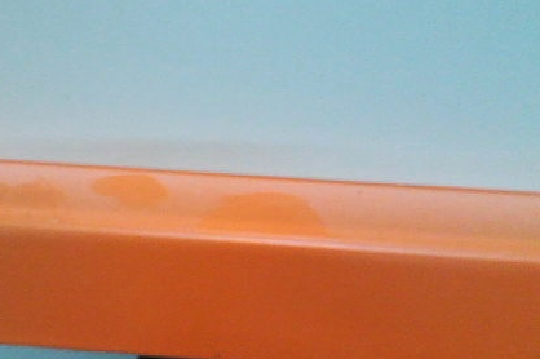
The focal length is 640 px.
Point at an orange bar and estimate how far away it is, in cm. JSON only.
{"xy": [419, 282], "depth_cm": 8.8}
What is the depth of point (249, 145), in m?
0.106
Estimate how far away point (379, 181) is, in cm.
10.8
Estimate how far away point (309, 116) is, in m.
0.103
